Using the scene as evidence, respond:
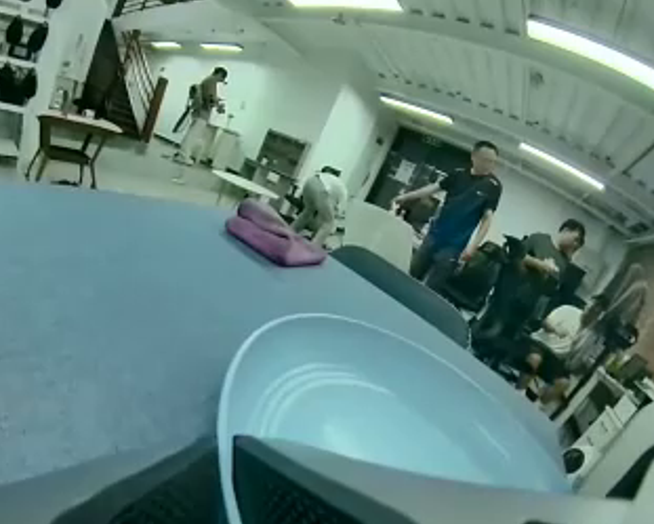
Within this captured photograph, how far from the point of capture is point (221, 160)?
4.46 metres

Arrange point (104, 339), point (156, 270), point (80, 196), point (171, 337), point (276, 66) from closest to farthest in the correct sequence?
point (104, 339), point (171, 337), point (156, 270), point (80, 196), point (276, 66)

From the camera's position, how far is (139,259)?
233 mm

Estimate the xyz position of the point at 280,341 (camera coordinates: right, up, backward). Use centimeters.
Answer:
(-2.3, -4.3, -16.8)

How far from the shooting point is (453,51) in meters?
3.10

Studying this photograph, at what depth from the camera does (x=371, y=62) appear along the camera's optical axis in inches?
162.43

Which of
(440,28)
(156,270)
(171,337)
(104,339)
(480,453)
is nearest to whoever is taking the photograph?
(104,339)

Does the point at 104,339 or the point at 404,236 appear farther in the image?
the point at 404,236

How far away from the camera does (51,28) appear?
1.71 metres

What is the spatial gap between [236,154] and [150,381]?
15.950 feet

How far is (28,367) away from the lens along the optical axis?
0.309 ft

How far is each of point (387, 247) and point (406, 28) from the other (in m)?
2.74

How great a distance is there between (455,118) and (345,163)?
1.66 metres

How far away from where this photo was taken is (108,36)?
3.50 m

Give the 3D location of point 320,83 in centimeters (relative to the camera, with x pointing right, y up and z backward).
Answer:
(2.5, 243.8, -417.3)

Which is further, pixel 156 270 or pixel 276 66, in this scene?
pixel 276 66

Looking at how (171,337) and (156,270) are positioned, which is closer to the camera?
(171,337)

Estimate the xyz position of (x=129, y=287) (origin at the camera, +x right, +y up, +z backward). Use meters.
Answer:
(-0.136, -0.017, -0.192)

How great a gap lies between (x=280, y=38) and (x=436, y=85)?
7.020ft

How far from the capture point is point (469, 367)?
0.42m

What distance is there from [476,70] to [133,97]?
15.879 feet

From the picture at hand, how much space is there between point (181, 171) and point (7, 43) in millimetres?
2635

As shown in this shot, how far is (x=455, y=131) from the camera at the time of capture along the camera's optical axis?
473.7cm
